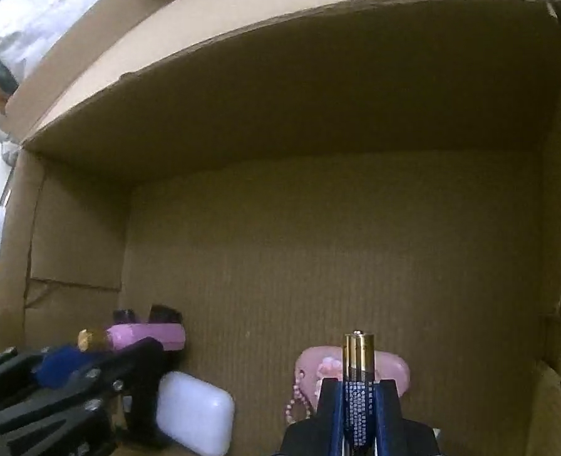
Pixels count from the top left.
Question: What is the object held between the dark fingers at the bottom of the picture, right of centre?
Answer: A battery

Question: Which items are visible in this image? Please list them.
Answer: Cardboard box, battery, white rounded case, pink item with beaded chain, purple-pink object, black gripper parts

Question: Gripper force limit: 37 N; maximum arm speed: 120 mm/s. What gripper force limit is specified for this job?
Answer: The specified gripper force limit is 37 N.

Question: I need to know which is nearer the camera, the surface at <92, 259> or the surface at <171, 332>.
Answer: The surface at <171, 332>.

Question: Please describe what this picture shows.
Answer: A black gripper is positioned at an open cardboard box with a battery upright between its fingers, while a white rounded case, a pink item with a beaded chain and a purple-pink object are also visible.

